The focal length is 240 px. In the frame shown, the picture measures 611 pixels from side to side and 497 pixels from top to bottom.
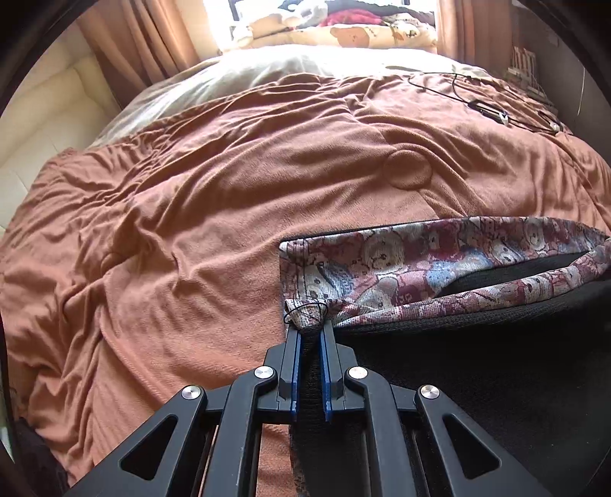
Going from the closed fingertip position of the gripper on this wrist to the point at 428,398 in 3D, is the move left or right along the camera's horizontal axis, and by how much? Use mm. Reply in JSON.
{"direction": "right", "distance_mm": 39}

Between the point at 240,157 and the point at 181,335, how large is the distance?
201mm

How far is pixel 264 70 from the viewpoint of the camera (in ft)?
1.419

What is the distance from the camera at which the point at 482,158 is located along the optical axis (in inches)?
7.94

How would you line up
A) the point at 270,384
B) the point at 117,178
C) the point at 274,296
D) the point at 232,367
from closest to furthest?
the point at 270,384 → the point at 232,367 → the point at 274,296 → the point at 117,178

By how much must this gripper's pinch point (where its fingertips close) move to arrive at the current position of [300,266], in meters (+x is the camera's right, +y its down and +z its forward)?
(-0.005, -0.034, 0.049)

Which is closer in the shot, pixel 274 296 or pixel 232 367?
pixel 232 367

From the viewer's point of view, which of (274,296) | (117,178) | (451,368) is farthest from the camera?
(117,178)

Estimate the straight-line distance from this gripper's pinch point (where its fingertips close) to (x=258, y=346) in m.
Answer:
0.047

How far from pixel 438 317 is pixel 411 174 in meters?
0.169

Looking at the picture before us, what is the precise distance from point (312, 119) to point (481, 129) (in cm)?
25.3

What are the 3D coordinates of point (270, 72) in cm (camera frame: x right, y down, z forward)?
(-8.9, -47.1, 42.7)

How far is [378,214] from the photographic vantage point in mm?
200

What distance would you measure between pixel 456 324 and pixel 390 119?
274mm

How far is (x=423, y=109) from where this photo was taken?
28.6cm

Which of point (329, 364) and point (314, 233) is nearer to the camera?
point (329, 364)

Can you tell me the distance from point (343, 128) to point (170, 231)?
0.243 meters

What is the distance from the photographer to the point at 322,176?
0.755 ft

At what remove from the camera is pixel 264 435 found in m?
0.119

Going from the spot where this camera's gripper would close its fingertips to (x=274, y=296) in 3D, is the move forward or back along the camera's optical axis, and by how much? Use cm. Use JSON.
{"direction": "forward", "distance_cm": 4.7}

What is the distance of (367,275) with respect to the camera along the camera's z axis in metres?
0.173

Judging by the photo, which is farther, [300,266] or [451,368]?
[300,266]

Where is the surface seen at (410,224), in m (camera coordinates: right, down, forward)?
(0.082, -0.032, 0.173)

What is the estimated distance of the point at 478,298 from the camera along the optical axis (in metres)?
0.105

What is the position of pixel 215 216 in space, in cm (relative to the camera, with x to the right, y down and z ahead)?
(-9.6, -5.1, 23.1)

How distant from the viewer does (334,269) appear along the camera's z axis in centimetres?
17.9

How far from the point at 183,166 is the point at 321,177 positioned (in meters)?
0.219
